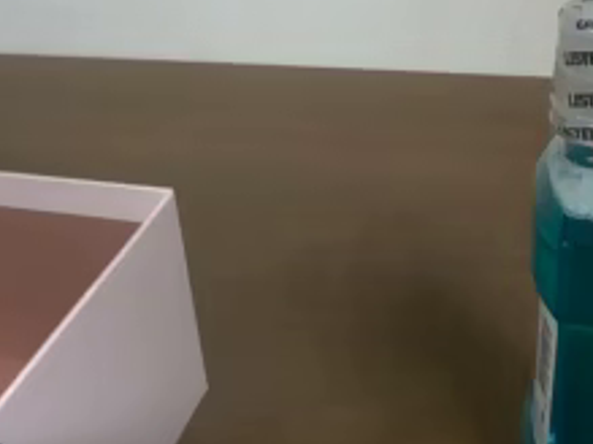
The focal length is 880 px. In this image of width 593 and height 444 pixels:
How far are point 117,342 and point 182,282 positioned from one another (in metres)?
0.049

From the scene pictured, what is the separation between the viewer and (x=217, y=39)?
25.47 inches

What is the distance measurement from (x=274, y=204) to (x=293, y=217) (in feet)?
0.065

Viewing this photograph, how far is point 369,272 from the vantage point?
0.423 meters

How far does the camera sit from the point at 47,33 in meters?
0.681

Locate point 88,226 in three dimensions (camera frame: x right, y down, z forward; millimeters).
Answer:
(-72, 1, 330)

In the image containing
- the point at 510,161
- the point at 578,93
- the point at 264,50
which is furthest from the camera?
the point at 264,50

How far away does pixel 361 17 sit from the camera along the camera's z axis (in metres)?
0.607

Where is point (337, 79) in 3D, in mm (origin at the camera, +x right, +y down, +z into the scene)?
(31, -100, 618)

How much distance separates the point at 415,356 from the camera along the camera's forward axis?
14.60 inches

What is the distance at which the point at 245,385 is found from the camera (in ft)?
1.201

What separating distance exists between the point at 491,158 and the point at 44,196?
0.270m

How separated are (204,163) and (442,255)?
168 millimetres

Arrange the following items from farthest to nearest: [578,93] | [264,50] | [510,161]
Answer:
[264,50]
[510,161]
[578,93]

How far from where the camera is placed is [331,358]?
0.375 meters

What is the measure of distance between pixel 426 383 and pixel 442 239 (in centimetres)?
10.5

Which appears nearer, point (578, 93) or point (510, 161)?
point (578, 93)

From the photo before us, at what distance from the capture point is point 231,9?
2.066 ft

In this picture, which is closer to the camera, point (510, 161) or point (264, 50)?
point (510, 161)

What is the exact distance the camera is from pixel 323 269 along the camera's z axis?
16.87 inches

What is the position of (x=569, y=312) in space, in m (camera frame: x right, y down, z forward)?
(0.071, 0.024, 0.222)

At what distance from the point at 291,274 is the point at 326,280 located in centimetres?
1.7
